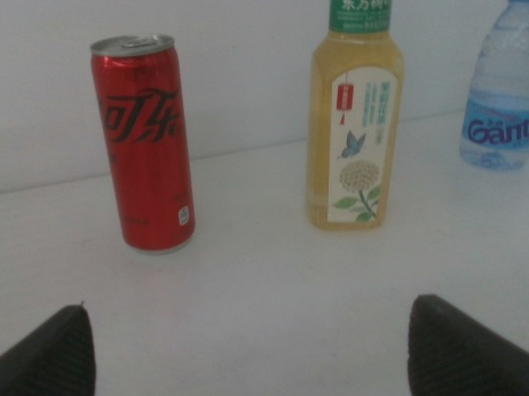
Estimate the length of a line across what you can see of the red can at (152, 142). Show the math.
Real span ≈ 5.2 cm
Edge pixels: (107, 148), (185, 139)
Span in pixels = √((185 - 107)² + (148 - 139)²) = 79 px
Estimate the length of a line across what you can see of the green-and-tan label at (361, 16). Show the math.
Real span ≈ 3.8 cm
Edge pixels: (330, 16), (389, 16)
Span in pixels = 389 - 330 = 59 px
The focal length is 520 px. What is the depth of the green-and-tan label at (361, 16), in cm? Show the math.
Depth = focal length × real span / span in pixels = 520 × 3.8 / 59 = 33.5 cm
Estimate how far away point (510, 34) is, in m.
0.449
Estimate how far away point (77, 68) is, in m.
0.465
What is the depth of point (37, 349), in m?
0.093
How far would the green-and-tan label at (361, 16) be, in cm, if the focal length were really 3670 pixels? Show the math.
Depth = focal length × real span / span in pixels = 3670 × 3.8 / 59 = 236.4 cm
